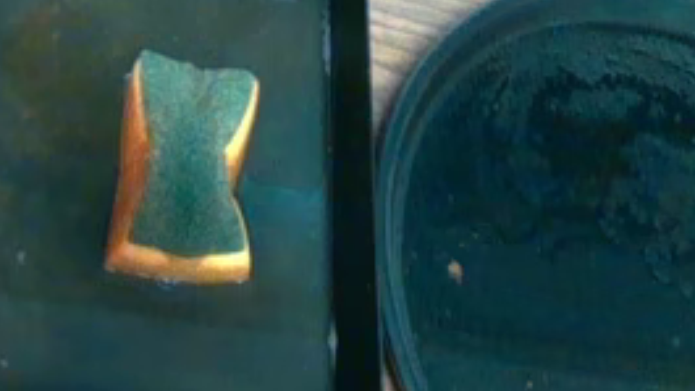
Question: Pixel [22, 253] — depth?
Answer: The camera is 32.3 centimetres from pixel [22, 253].

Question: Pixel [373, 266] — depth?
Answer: The camera is 33.9 centimetres from pixel [373, 266].

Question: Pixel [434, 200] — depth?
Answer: The camera is 40.0 centimetres from pixel [434, 200].

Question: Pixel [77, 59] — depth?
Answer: The camera is 37.2 centimetres from pixel [77, 59].

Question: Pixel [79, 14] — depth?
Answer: The camera is 38.3 centimetres from pixel [79, 14].

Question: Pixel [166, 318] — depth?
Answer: The camera is 33.2 centimetres from pixel [166, 318].

